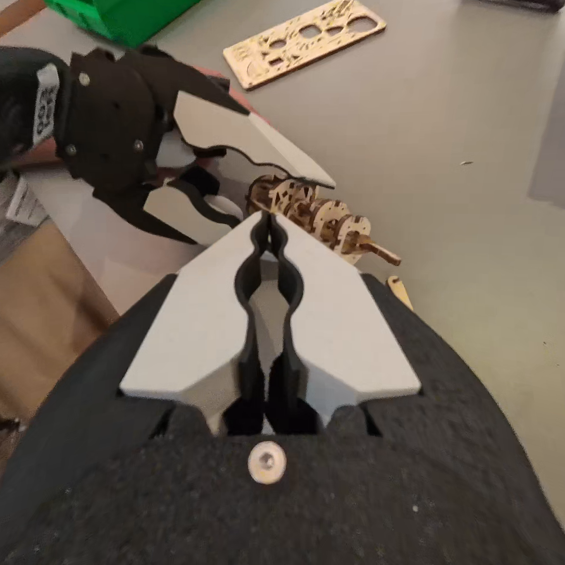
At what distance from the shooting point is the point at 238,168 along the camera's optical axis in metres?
0.275

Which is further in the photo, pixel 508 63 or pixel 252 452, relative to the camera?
pixel 508 63

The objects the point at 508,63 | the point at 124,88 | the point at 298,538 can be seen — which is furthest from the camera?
the point at 508,63

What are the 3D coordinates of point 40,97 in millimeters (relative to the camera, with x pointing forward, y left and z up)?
(135, 114, 88)

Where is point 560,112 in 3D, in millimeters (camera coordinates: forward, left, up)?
(236, -217, 134)

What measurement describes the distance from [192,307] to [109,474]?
0.041 meters

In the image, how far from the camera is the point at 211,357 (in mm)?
73

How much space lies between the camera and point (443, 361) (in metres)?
0.073

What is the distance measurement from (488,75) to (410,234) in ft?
0.587

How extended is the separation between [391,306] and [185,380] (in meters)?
0.055

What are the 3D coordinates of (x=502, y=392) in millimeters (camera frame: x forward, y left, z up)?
(181, -119, -57)

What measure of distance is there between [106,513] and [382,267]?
0.200m

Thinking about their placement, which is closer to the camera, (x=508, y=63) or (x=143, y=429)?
(x=143, y=429)

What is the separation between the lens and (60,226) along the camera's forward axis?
0.287m

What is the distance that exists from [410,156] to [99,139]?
0.738ft

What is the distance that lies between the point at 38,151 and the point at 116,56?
0.220 meters

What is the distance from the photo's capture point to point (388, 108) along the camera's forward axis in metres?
0.269

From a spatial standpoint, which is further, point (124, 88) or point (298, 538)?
point (124, 88)

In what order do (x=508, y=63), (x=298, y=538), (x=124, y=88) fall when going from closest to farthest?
(x=298, y=538)
(x=124, y=88)
(x=508, y=63)

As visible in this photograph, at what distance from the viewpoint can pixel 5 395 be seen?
280 millimetres

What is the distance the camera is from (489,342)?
190 millimetres

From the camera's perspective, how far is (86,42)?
0.423 m

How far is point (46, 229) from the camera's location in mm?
345
